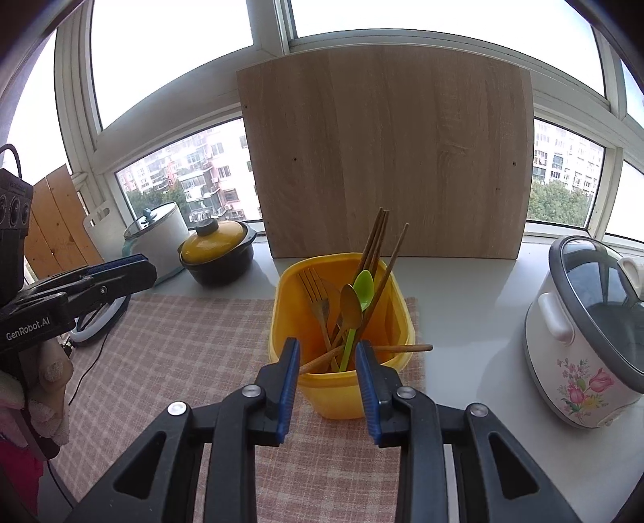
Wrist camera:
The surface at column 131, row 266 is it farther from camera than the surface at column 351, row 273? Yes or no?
No.
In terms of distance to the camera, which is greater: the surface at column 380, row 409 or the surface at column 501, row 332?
surface at column 501, row 332
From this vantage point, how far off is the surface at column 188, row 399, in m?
0.299
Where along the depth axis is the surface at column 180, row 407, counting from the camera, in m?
0.065
